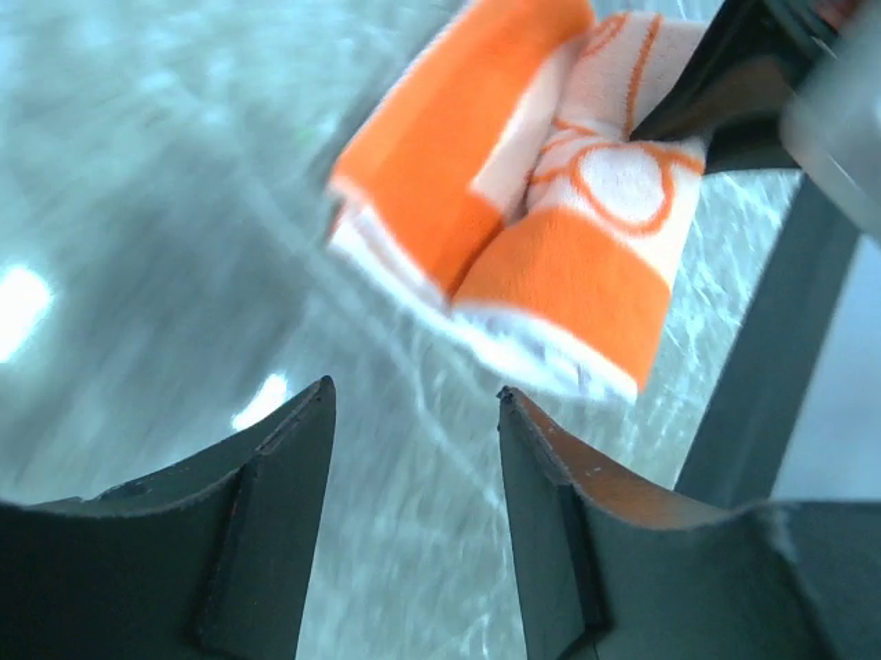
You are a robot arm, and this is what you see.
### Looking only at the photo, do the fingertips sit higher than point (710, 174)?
No.

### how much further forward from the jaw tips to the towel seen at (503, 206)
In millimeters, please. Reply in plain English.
Depth-wise, along the approach, the towel seen at (503, 206) lies in front of the fingers by 123 millimeters.

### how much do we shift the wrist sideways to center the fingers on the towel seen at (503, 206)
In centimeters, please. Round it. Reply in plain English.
Measured left/right from the fingertips, the towel seen at (503, 206) sits 3 centimeters to the right.

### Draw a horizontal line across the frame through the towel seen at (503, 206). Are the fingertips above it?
No.

